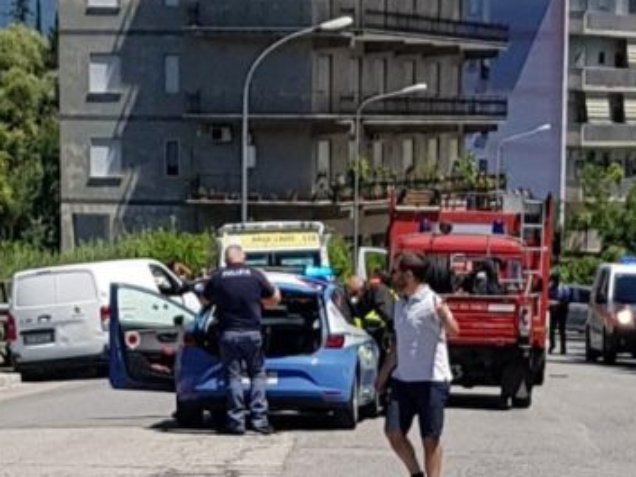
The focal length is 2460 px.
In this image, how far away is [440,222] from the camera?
35384 millimetres

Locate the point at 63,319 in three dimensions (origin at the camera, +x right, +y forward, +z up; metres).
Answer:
(-3.92, 38.04, -1.25)

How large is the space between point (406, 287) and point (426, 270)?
6.8 inches

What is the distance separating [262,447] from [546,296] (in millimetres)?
14644

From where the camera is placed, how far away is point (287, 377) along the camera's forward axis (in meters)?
23.7

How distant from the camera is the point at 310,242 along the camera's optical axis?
47176mm

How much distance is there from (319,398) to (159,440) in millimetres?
2290

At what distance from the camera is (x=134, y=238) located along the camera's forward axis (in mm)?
63286

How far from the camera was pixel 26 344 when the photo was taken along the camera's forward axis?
125 ft

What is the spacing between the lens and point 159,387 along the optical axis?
3135 cm

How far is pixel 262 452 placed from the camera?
20.8 m

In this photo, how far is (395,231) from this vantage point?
37.5 meters

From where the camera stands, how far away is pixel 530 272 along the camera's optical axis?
32.7 meters

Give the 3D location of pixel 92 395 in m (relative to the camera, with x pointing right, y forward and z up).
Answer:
(-2.92, 31.96, -2.03)

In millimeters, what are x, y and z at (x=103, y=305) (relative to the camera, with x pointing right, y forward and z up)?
(-3310, 38088, -1028)

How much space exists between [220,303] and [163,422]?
3.27 m
